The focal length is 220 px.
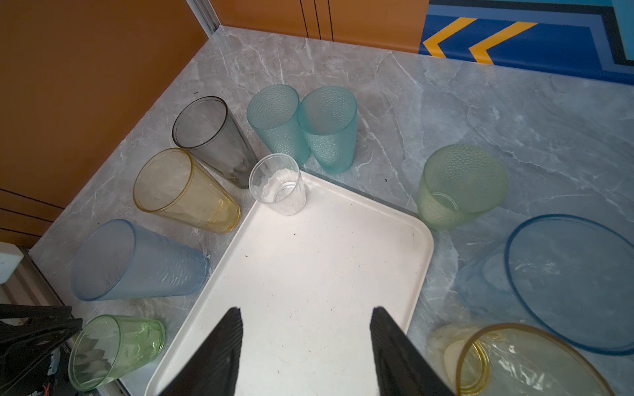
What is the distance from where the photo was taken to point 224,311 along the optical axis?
1.081 feet

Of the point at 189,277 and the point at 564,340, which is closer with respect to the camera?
the point at 564,340

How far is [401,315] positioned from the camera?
277mm

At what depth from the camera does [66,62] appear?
1.524ft

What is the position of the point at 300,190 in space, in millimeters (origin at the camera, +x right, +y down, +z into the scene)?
(-12, -1, 315)

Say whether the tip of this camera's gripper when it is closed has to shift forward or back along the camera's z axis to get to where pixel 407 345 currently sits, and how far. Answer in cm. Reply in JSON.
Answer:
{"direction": "back", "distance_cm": 2.4}

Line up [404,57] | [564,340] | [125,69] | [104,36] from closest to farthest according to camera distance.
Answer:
[564,340], [404,57], [104,36], [125,69]

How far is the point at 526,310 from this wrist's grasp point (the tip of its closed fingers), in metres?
0.153

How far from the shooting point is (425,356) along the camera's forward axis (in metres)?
0.255

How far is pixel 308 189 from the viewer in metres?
0.377

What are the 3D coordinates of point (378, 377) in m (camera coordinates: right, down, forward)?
(0.027, 0.069, 0.088)

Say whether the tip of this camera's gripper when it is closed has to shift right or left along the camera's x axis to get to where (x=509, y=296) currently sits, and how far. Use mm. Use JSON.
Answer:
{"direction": "right", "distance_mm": 143}

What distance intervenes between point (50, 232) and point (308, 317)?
593mm

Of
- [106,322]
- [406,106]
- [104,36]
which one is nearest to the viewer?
[106,322]

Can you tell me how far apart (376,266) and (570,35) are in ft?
1.455

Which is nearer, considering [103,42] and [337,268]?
[337,268]

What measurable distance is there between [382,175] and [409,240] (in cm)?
10.4

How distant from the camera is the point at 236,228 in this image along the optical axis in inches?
15.07

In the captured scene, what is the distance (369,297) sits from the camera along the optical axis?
0.962 feet

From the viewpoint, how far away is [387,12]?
0.440 metres

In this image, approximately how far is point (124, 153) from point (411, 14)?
684 mm

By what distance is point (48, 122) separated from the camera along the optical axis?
46.3 cm

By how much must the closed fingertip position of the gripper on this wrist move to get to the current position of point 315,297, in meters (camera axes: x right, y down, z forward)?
(0.010, 0.088, 0.214)

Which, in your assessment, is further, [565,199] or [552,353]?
[565,199]

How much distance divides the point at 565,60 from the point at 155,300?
2.514ft

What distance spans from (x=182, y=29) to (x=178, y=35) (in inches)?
0.85

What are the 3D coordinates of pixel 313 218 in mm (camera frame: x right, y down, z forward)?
(6, 41, 354)
